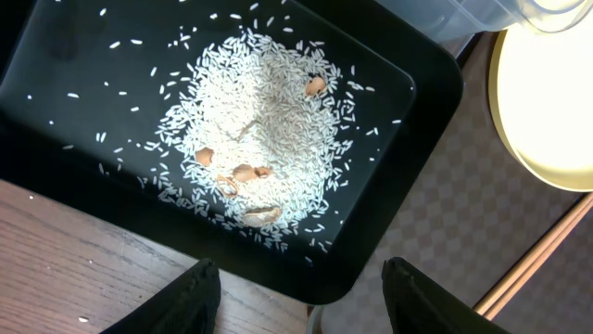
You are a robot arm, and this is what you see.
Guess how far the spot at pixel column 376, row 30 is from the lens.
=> 19.4 cm
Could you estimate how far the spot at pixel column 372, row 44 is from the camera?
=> 21.0 cm
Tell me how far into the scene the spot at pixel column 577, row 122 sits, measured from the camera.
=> 25.1 cm
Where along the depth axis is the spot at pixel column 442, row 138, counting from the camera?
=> 23.7 cm
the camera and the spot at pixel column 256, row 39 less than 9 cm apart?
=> No
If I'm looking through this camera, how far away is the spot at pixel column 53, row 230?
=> 21.0 cm
